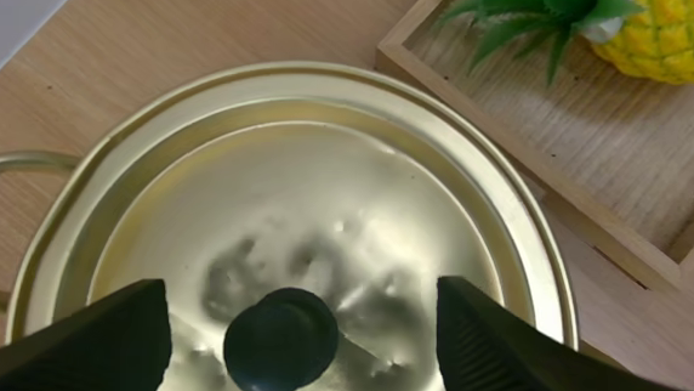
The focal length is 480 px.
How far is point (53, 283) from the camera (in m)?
0.144
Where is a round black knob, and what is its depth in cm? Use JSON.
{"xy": [280, 343], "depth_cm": 11.5}
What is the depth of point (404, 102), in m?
0.151
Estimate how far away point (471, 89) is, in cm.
21.7
